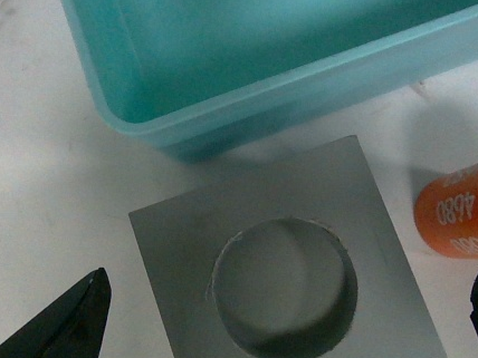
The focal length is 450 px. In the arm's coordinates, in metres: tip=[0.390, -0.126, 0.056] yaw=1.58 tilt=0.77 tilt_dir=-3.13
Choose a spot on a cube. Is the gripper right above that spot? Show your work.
Cube: at (286, 292)
Where the gripper would land: (261, 282)
Offset right in the picture ≈ 0.010 m
Offset up in the picture ≈ -0.004 m
Picture right, in the arm's axes = (cos(yaw), sin(yaw)) = (cos(1.58), sin(1.58)) = (-0.009, 1.000)
Picture up, in the arm's axes = (-sin(yaw), cos(yaw)) = (-1.000, -0.009)
Move = offset right × picture right + offset up × picture up = 0.010 × (-0.009, 1.000) + (-0.004) × (-1.000, -0.009) = (0.004, 0.010) m
Target = tip + move = (0.390, -0.126) + (0.004, 0.010) = (0.394, -0.116) m
Distance to move = √(0.004² + 0.010²) = 0.011 m
Lined up (within 0.02 m)? 0.011 < 0.02, so yes
